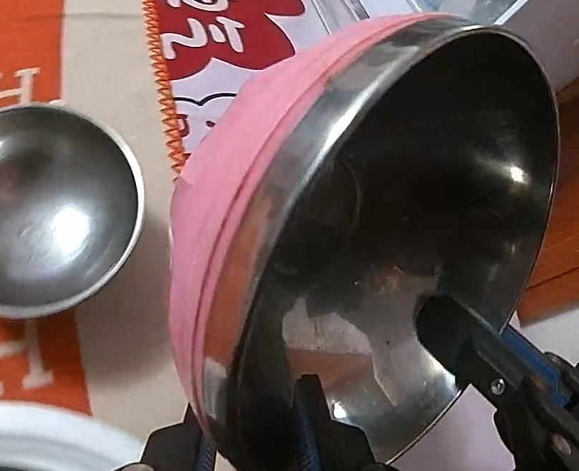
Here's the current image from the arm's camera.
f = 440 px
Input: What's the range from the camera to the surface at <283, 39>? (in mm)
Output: About 398 mm.
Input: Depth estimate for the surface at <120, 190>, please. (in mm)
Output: About 216 mm.
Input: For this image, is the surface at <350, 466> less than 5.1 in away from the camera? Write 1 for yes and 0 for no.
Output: 1
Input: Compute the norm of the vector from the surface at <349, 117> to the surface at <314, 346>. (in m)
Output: About 0.098 m.
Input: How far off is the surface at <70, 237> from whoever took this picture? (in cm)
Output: About 21.0 cm.
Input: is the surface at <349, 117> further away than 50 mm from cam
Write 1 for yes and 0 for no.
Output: 1
